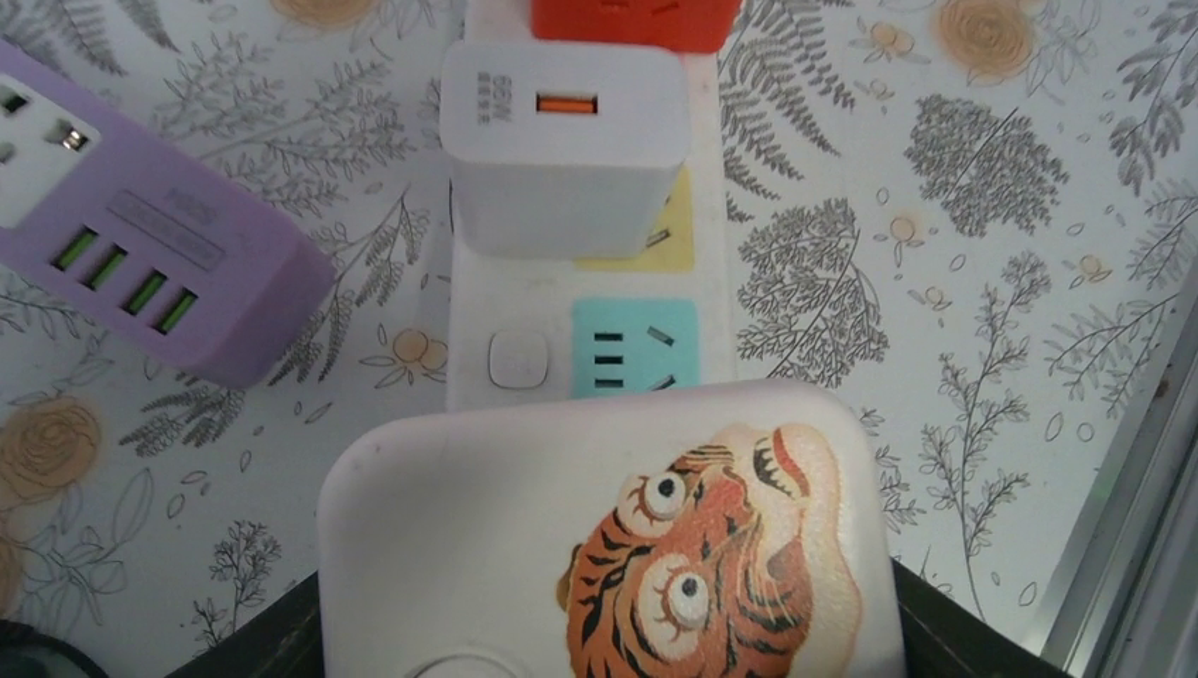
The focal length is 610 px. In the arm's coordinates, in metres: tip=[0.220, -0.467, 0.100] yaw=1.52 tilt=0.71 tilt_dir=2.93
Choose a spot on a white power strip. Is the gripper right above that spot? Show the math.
White power strip: pixel (584, 328)
Spot straight below the gripper: (613, 558)
Gap right in the picture ≈ 0.000 m
Gap up in the picture ≈ 0.053 m
Picture right, in the arm's axes = (cos(yaw), sin(yaw)) = (cos(1.52), sin(1.52)) = (0.051, 0.999)
Picture up, in the arm's axes = (-sin(yaw), cos(yaw)) = (-0.999, 0.051)
Move = gap right × picture right + gap up × picture up = 0.000 × (0.051, 0.999) + 0.053 × (-0.999, 0.051) = (-0.053, 0.003) m
Goal = tip + move = (0.220, -0.467) + (-0.053, 0.003) = (0.167, -0.464) m
Length of the move = √((-0.053)² + 0.003²) = 0.053 m
Lined up (within 0.02 m)? 0.053 ≥ 0.02, so no
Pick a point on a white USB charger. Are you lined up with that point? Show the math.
White USB charger: pixel (562, 112)
Spot straight below the gripper: (613, 558)
Gap right in the picture ≈ -0.008 m
Gap up in the picture ≈ 0.084 m
Picture right, in the arm's axes = (cos(yaw), sin(yaw)) = (cos(1.52), sin(1.52)) = (0.051, 0.999)
Picture up, in the arm's axes = (-sin(yaw), cos(yaw)) = (-0.999, 0.051)
Move = gap right × picture right + gap up × picture up = -0.008 × (0.051, 0.999) + 0.084 × (-0.999, 0.051) = (-0.084, -0.004) m
Goal = tip + move = (0.220, -0.467) + (-0.084, -0.004) = (0.136, -0.471) m
Length of the move = √((-0.084)² + (-0.004)²) = 0.084 m
Lined up (within 0.02 m)? 0.084 ≥ 0.02, so no
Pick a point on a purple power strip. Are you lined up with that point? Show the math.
Purple power strip: pixel (177, 260)
Spot straight below the gripper: (613, 558)
Gap right in the picture ≈ -0.106 m
Gap up in the picture ≈ 0.069 m
Picture right, in the arm's axes = (cos(yaw), sin(yaw)) = (cos(1.52), sin(1.52)) = (0.051, 0.999)
Picture up, in the arm's axes = (-sin(yaw), cos(yaw)) = (-0.999, 0.051)
Move = gap right × picture right + gap up × picture up = -0.106 × (0.051, 0.999) + 0.069 × (-0.999, 0.051) = (-0.074, -0.102) m
Goal = tip + move = (0.220, -0.467) + (-0.074, -0.102) = (0.146, -0.569) m
Length of the move = √((-0.074)² + (-0.102)²) = 0.126 m
Lined up (within 0.02 m)? 0.126 ≥ 0.02, so no
